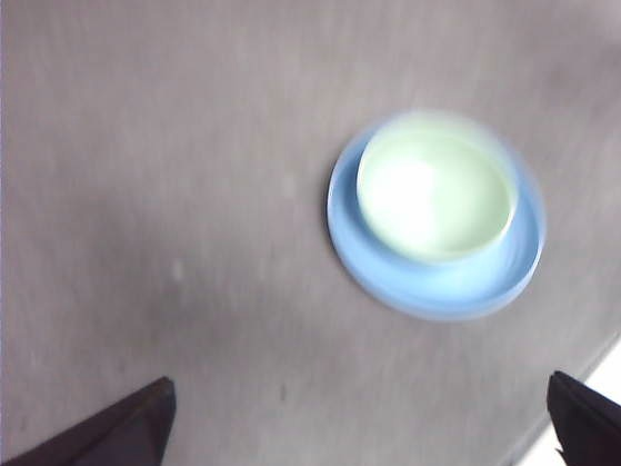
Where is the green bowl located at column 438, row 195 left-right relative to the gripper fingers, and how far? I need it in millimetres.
Lining my fingers up with the green bowl located at column 438, row 195 takes a sideways move of 74 millimetres right.
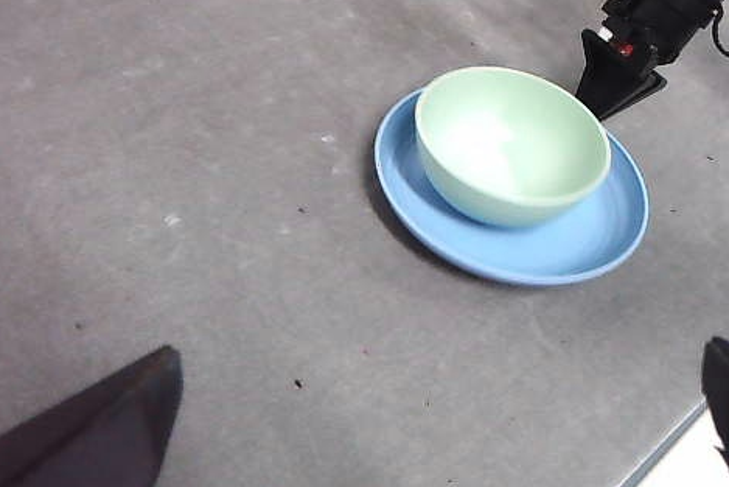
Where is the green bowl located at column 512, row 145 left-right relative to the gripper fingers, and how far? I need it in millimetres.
Lining my fingers up with the green bowl located at column 512, row 145 takes a sideways move of 51 millimetres right.
